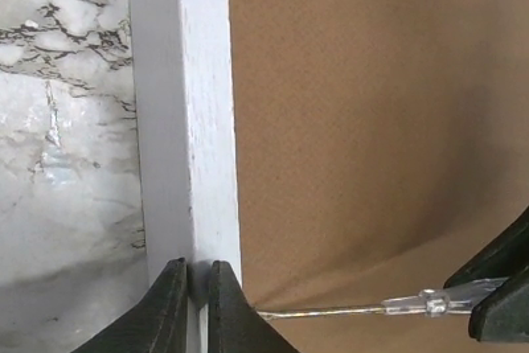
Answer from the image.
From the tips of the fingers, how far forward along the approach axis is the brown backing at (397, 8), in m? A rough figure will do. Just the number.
0.13

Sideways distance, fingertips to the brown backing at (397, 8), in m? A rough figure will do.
0.08 to the right

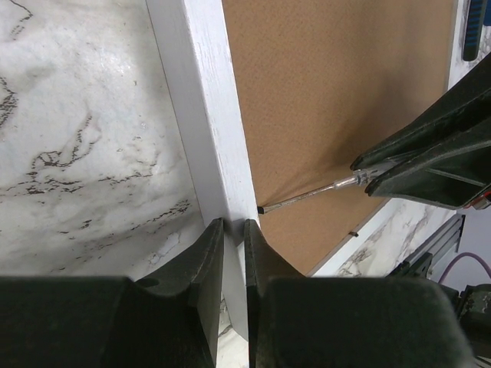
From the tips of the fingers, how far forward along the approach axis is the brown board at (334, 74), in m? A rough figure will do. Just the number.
0.10

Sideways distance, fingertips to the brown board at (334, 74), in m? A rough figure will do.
0.06 to the right

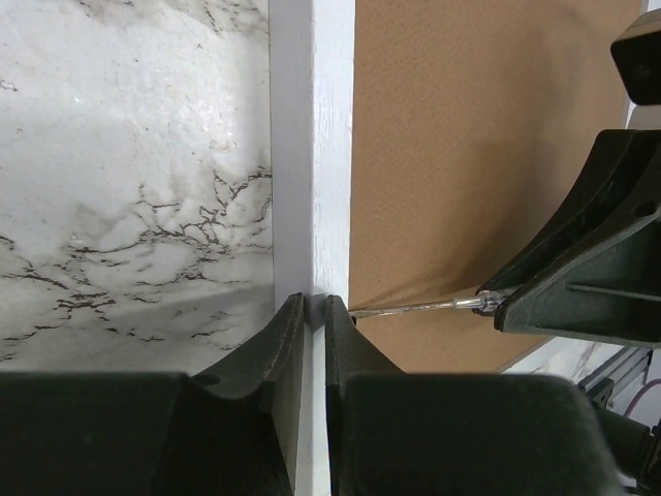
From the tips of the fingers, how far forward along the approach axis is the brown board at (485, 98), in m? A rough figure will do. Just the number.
0.11

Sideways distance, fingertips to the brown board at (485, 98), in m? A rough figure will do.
0.08 to the right

